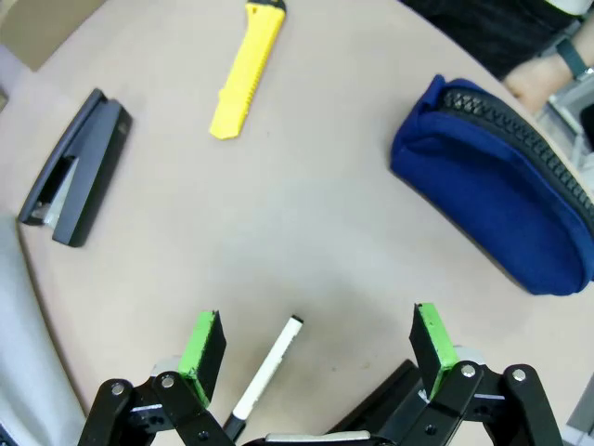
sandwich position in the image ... not in view
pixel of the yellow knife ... (245, 69)
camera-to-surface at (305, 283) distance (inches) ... 10
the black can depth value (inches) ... no black can in this image
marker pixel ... (270, 367)
